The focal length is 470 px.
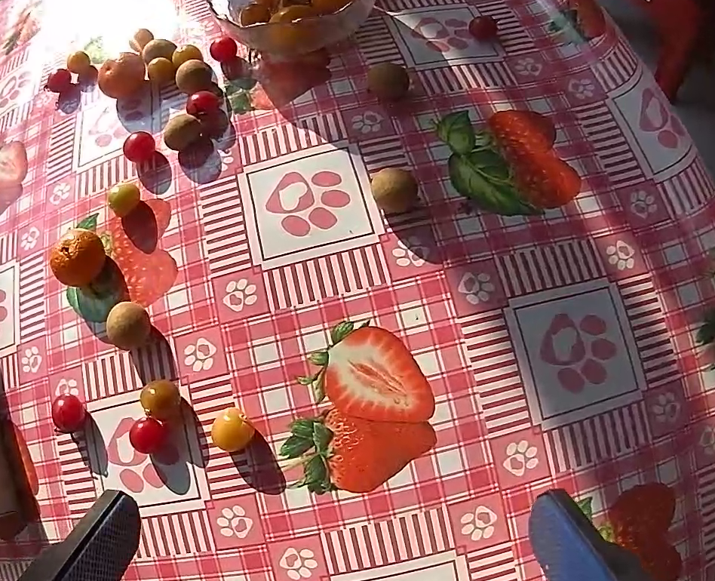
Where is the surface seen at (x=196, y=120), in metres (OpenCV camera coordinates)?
(-0.102, -0.114, 0.277)

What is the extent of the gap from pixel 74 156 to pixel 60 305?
0.122 m

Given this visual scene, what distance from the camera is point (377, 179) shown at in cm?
25.2

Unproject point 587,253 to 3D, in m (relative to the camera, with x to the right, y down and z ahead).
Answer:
(0.135, -0.026, 0.251)

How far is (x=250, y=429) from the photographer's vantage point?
0.221 metres

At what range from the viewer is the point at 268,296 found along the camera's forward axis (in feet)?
0.832

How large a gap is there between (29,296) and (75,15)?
32.5cm

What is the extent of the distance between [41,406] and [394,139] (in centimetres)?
28.3

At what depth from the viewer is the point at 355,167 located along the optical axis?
0.275m

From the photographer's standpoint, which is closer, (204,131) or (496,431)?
(496,431)

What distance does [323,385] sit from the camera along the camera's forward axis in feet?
0.782

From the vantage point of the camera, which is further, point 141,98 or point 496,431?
point 141,98

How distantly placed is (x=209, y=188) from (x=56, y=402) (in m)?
0.162

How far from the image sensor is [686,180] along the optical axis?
23.0 cm

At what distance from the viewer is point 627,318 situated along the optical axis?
237mm

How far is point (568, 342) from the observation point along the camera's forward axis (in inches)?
9.31

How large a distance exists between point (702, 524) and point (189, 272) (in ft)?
1.134

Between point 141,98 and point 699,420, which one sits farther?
point 141,98

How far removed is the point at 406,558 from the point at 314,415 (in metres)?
0.090

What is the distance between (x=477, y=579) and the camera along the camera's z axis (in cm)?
20.2

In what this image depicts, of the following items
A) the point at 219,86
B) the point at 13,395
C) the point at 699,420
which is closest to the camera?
the point at 699,420

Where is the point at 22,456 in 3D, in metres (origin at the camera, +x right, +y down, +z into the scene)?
(-0.222, 0.101, 0.234)

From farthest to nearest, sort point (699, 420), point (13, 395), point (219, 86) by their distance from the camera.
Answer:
point (219, 86)
point (13, 395)
point (699, 420)
